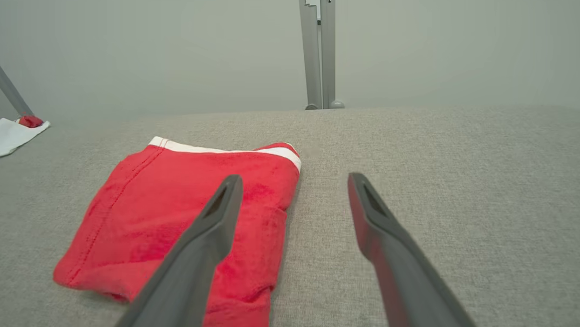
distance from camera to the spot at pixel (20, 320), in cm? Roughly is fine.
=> ~19 cm
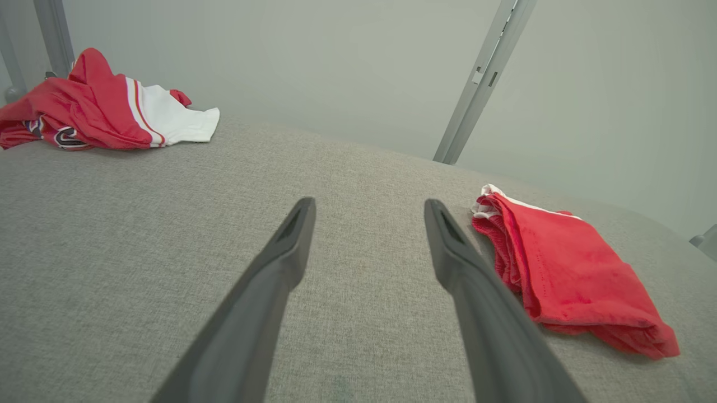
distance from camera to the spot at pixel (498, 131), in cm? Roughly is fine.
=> ~74 cm
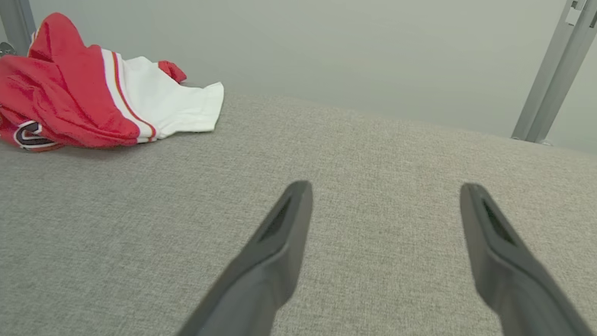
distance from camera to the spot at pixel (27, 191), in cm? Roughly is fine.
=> ~28 cm
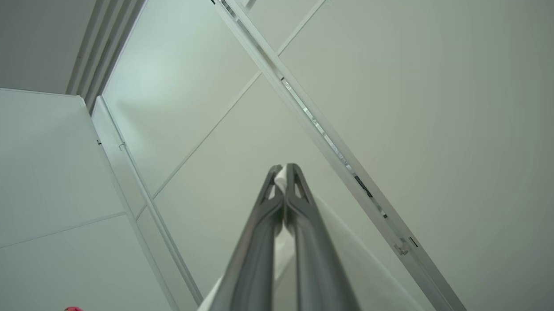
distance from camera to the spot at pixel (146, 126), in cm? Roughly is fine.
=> ~120 cm
